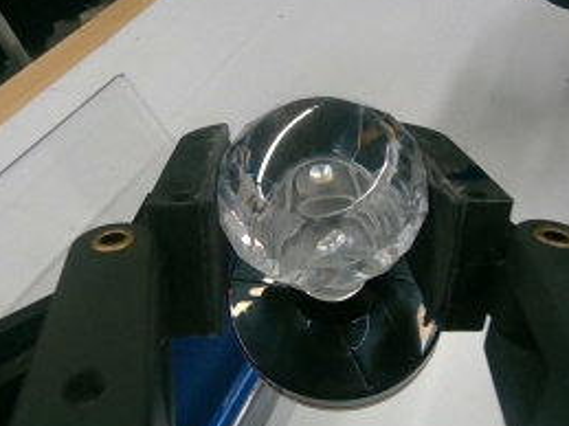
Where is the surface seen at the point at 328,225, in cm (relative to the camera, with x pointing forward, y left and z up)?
(8.3, -0.8, -0.2)

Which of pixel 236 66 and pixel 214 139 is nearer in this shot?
pixel 214 139

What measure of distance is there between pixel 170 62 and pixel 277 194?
1.230 feet

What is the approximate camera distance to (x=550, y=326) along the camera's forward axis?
6.2cm

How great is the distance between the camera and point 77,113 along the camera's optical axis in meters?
0.224

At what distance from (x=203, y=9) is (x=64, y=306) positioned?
1.556ft

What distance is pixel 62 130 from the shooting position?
0.220 meters

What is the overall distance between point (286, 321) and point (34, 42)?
7.156ft

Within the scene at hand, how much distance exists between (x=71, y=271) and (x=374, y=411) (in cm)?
16.6

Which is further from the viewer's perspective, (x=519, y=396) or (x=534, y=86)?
(x=534, y=86)

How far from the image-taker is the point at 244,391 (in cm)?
20.2

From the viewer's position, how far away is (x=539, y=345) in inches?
2.52

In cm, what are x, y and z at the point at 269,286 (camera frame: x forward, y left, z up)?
(10.5, 0.3, -1.6)

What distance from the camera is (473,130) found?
0.986 feet

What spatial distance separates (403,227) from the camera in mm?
84

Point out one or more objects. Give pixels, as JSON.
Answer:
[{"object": "clear faceted knob", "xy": [321, 196]}]

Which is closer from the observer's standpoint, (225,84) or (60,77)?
(225,84)

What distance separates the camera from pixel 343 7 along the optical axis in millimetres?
436
